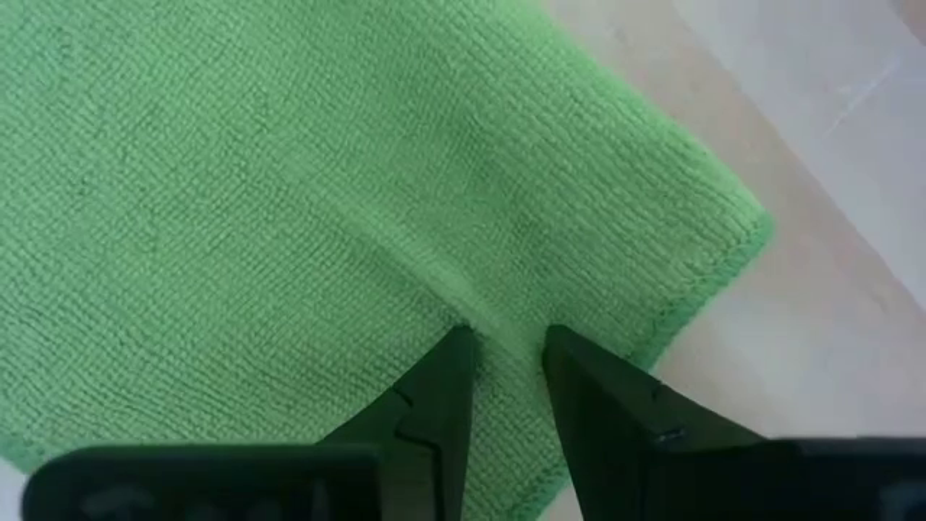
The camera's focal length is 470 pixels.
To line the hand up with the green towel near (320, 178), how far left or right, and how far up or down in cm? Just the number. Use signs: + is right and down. [-4.5, -3.5]
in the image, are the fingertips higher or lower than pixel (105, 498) higher
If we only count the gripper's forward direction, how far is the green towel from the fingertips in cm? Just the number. 1.4
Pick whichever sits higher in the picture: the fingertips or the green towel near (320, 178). the green towel near (320, 178)
